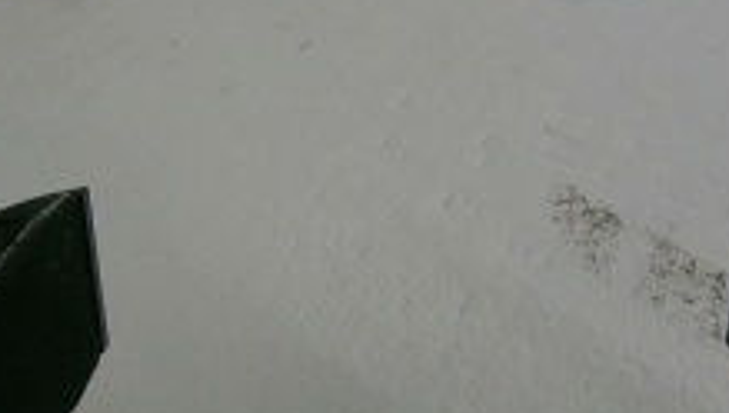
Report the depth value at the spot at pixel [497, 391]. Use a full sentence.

The distance between the lens and the spot at pixel [497, 391] is 15.8 centimeters.

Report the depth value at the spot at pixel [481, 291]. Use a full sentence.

The distance between the lens and the spot at pixel [481, 291] is 17.5 centimeters.

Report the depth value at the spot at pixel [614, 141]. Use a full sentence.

The distance between the lens and the spot at pixel [614, 141] is 21.2 centimeters.

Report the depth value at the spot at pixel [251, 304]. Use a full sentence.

The distance between the lens and the spot at pixel [251, 304] is 17.1 centimeters.

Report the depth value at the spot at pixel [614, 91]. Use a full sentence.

The distance between the lens and the spot at pixel [614, 91] is 22.7 centimeters.

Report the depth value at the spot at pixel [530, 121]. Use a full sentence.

The distance between the lens and the spot at pixel [530, 121] is 21.7 centimeters.

